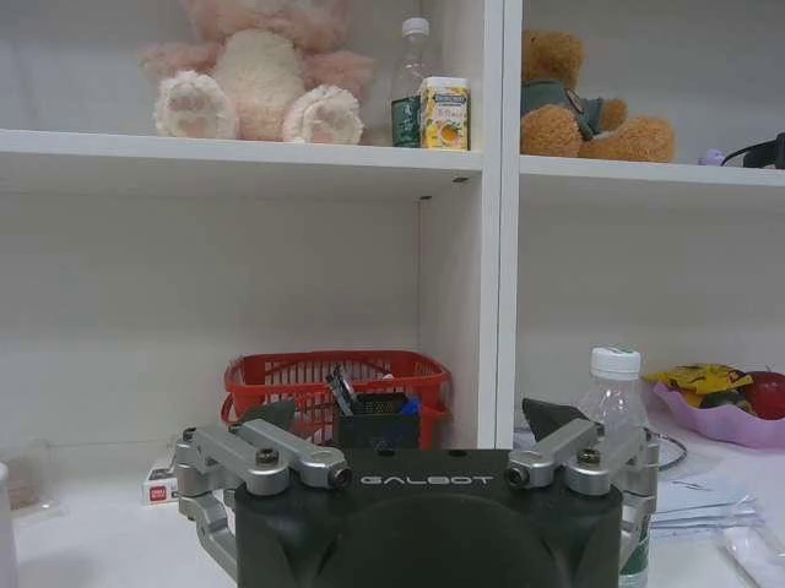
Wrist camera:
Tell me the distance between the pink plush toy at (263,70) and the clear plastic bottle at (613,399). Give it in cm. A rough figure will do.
~46 cm
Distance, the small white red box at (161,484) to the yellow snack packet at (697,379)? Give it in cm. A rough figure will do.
That's roughly 71 cm.
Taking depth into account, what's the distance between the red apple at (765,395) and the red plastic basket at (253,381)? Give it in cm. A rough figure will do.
Close to 71 cm.
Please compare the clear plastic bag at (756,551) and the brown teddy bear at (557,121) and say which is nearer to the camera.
The clear plastic bag sits closer.
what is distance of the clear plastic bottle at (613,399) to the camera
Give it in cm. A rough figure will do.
Approximately 34 cm.
